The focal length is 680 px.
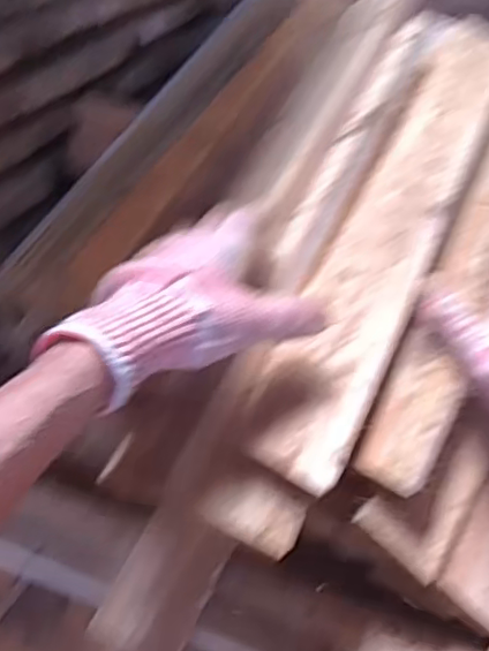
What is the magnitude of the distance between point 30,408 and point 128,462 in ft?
0.43

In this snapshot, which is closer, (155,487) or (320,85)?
(155,487)

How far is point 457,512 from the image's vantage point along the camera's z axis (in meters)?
0.47

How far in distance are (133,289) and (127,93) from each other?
359 mm

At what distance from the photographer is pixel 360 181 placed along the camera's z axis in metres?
0.53

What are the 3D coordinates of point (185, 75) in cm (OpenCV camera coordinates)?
(-5.6, -23.4, 62.8)

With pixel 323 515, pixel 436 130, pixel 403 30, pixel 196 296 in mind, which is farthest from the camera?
pixel 403 30

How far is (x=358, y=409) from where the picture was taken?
422 millimetres

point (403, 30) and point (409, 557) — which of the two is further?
point (403, 30)

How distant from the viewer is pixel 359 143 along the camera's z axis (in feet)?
1.80

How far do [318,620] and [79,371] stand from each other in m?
0.28

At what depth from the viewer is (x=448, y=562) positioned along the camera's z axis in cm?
45.1

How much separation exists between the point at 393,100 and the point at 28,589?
1.652 ft

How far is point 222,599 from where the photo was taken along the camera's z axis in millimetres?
499

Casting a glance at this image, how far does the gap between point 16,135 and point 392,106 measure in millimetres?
312

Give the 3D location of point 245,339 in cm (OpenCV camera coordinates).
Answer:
(0.0, 0.8, 37.5)

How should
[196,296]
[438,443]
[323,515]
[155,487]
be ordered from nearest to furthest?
1. [196,296]
2. [155,487]
3. [438,443]
4. [323,515]

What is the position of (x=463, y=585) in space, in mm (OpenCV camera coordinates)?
(141, 168, 451)

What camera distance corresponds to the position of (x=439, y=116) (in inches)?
22.87

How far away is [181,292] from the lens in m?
0.35

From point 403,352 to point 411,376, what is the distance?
0.71 inches

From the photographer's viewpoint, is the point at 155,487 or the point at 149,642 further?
the point at 149,642

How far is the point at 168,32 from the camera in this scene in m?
0.69
